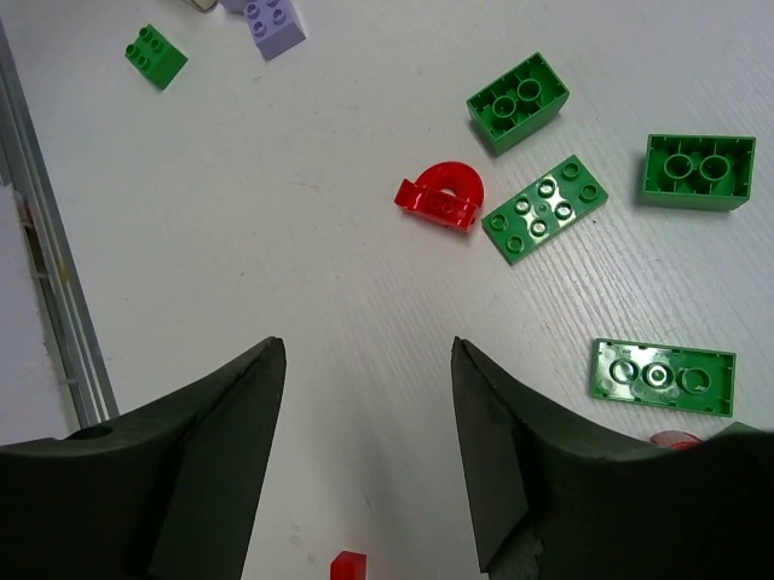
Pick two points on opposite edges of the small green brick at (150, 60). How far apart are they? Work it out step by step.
True size: about 3.0 cm
Edge pixels: (140, 72), (167, 42)
Size in pixels = sqrt((167 - 140)^2 + (72 - 42)^2) = 40 px
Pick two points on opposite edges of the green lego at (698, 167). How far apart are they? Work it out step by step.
True size: about 3.5 cm
Edge pixels: (696, 207), (701, 136)
Size in pixels = sqrt((701 - 696)^2 + (207 - 136)^2) = 71 px
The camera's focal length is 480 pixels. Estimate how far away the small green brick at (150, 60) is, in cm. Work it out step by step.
Distance = focal length * true size / size in pixels = 480 * 3.0 / 40 = 36.0 cm
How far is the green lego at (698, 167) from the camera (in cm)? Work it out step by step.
Distance = focal length * true size / size in pixels = 480 * 3.5 / 71 = 23.7 cm
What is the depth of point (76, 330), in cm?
37.1
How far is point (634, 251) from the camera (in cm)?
25.9
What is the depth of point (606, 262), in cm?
26.2
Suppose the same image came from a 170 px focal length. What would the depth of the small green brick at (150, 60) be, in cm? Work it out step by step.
Distance = focal length * true size / size in pixels = 170 * 3.0 / 40 = 12.8 cm
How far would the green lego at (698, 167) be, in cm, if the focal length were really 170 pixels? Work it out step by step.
Distance = focal length * true size / size in pixels = 170 * 3.5 / 71 = 8.4 cm
